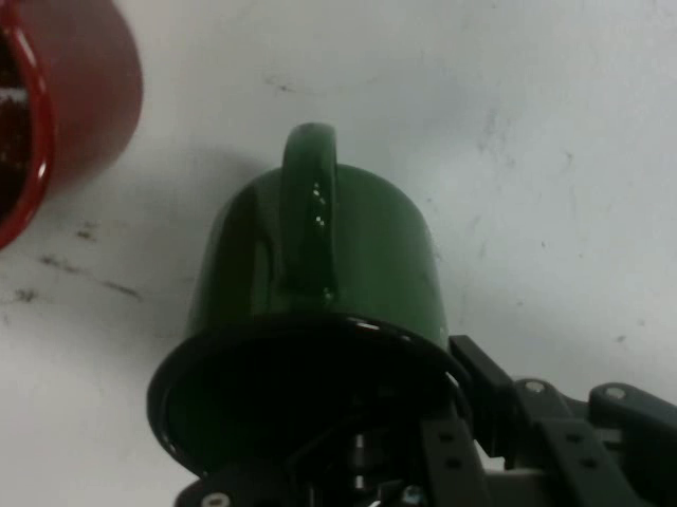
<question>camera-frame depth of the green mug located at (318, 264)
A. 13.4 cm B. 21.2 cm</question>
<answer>A.</answer>
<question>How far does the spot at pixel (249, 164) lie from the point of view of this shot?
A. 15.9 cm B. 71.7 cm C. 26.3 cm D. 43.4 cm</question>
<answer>C.</answer>
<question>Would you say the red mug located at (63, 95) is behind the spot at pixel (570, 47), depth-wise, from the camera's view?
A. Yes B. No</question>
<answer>B.</answer>
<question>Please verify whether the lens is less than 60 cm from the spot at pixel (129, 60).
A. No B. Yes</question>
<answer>B.</answer>
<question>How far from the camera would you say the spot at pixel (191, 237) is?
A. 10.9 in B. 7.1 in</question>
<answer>A.</answer>
